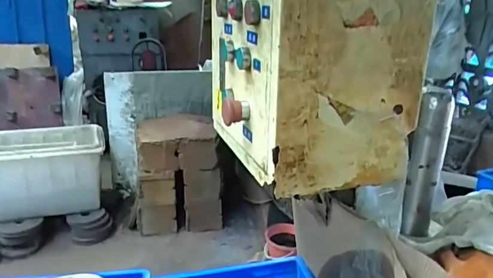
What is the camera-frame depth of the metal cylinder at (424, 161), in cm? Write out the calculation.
Edge pixels: (440, 87), (411, 235)
Real span across the view ≈ 23.1 cm
Span in the image = √((440 - 411)² + (235 - 87)²) = 151 px
Focal length ≈ 420 px
Depth = focal length × real span / span in the image = 420 × 23.1 / 151 = 64.3 cm
